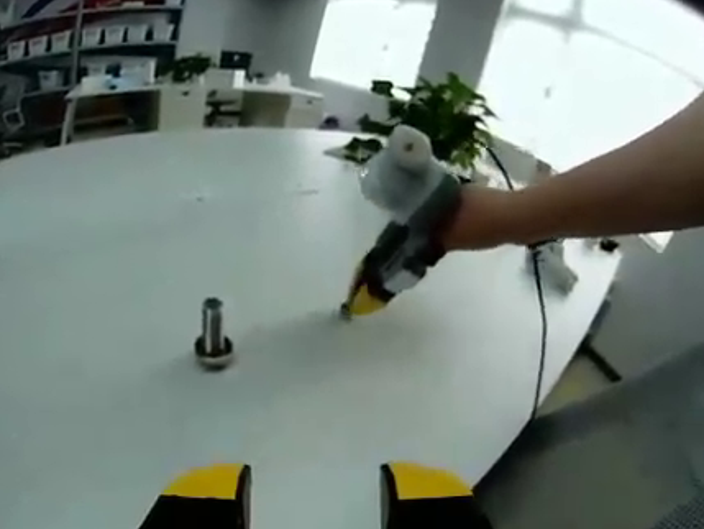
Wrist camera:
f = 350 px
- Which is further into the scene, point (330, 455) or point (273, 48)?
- point (273, 48)
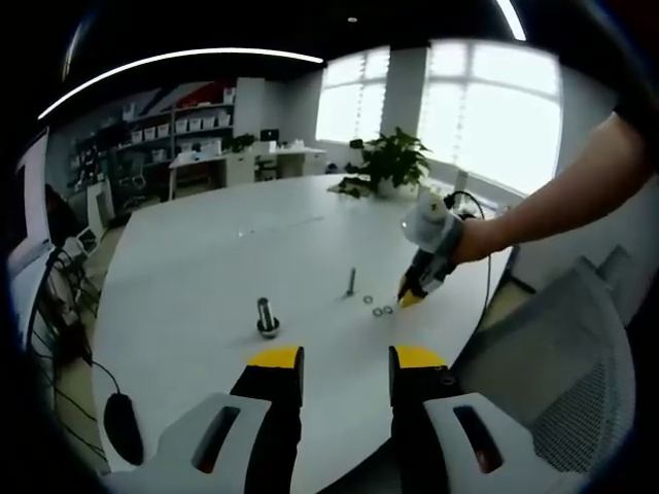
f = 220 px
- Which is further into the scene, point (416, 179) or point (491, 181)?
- point (491, 181)
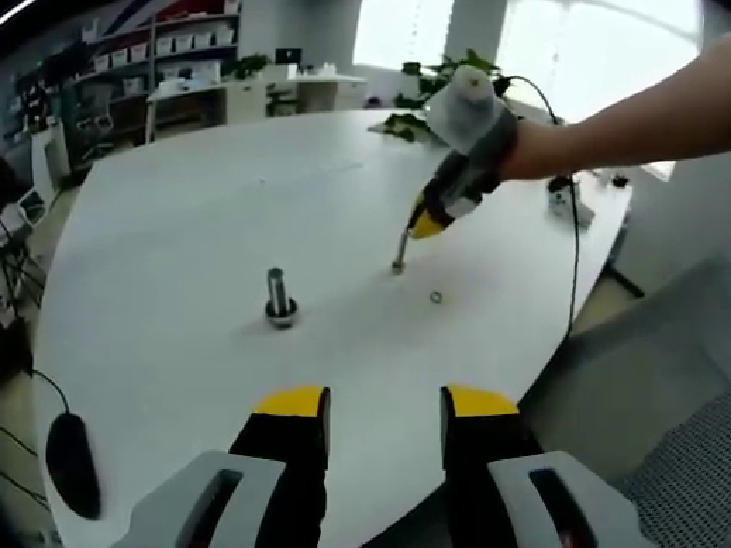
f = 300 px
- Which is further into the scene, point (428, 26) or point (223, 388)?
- point (428, 26)
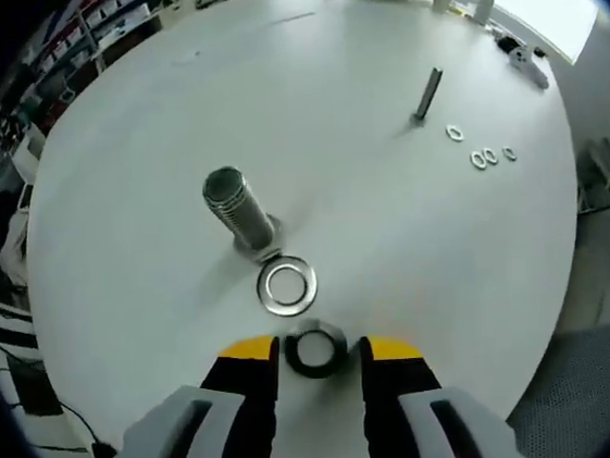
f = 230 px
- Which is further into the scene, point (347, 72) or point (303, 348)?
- point (347, 72)
